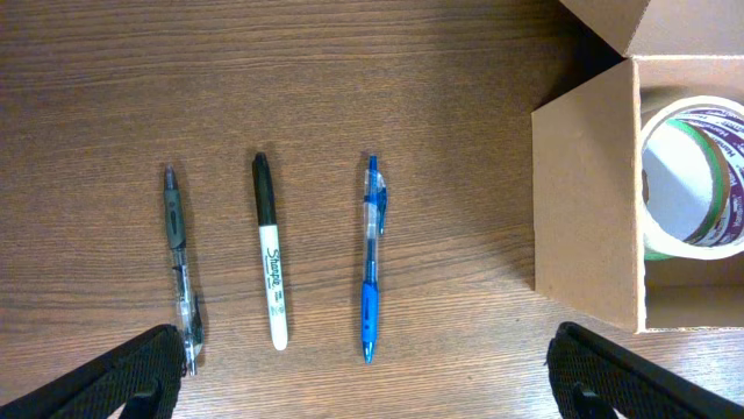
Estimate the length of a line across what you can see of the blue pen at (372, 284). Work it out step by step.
Physical span ≈ 14.0 cm
Edges: (370, 362), (376, 162)
Span in the image = √((376 - 370)² + (362 - 162)²) = 200 px
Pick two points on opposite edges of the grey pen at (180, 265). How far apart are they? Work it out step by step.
Physical span ≈ 13.7 cm
Edges: (165, 168), (196, 361)
Span in the image = √((196 - 165)² + (361 - 168)²) = 195 px
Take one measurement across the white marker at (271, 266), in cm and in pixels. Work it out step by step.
Physical span ≈ 13.7 cm
Edges: (259, 152), (281, 349)
Span in the image = √((281 - 259)² + (349 - 152)²) = 198 px
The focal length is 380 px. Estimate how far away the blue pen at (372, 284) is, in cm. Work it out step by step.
Distance = focal length × physical span / span in the image = 380 × 14.0 / 200 = 26.6 cm
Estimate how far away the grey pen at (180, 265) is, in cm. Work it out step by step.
Distance = focal length × physical span / span in the image = 380 × 13.7 / 195 = 26.7 cm
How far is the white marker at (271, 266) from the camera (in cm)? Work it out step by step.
Distance = focal length × physical span / span in the image = 380 × 13.7 / 198 = 26.3 cm
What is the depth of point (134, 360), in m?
0.076
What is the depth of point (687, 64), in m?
0.188
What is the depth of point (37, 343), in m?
0.259
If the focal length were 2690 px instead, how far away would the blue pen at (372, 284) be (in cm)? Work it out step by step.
Distance = focal length × physical span / span in the image = 2690 × 14.0 / 200 = 188.3 cm
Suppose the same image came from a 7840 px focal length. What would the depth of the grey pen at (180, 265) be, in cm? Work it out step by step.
Distance = focal length × physical span / span in the image = 7840 × 13.7 / 195 = 550.8 cm
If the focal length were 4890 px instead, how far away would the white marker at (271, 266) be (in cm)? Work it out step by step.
Distance = focal length × physical span / span in the image = 4890 × 13.7 / 198 = 338.3 cm
